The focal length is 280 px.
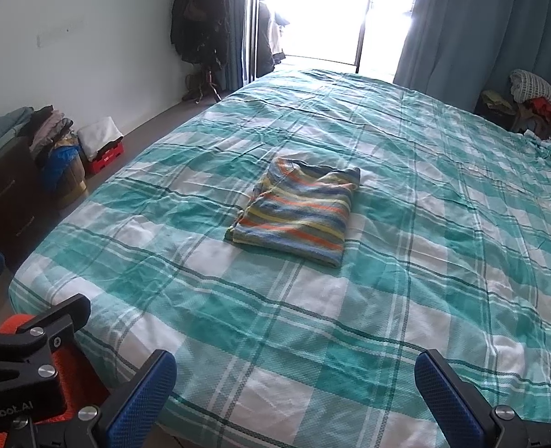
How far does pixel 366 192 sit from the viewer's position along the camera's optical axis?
0.550 meters

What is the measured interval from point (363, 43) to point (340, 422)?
3.039m

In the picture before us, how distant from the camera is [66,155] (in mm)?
1118

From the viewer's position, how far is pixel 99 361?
0.296m

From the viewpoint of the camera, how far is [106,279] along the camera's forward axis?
1.239ft

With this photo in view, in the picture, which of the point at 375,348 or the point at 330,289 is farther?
the point at 330,289

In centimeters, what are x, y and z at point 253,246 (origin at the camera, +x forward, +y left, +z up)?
(43.2, 3.4, -3.4)

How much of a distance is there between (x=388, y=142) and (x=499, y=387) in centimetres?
69.1

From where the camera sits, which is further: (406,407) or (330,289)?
(330,289)

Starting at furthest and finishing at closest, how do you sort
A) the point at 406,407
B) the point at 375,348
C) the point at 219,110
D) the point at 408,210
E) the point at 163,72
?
the point at 163,72 > the point at 219,110 > the point at 408,210 > the point at 375,348 > the point at 406,407

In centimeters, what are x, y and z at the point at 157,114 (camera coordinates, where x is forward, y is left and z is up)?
(211.7, 99.1, 94.7)

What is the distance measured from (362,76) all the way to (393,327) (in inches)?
60.88

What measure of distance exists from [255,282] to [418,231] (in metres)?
0.321

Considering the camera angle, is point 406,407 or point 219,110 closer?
point 406,407

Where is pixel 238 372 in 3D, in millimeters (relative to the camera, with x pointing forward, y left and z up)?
(278, 43, -160)

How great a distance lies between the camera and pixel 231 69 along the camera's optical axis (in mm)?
2305

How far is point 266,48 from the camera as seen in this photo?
8.391ft

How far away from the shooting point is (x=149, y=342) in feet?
0.966

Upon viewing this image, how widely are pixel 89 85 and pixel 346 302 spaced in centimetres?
201.0

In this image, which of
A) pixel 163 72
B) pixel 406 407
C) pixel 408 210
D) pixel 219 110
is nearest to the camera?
pixel 406 407

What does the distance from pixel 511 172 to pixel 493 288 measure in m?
0.685

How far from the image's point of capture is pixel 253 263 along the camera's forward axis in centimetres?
40.4

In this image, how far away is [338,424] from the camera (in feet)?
0.785
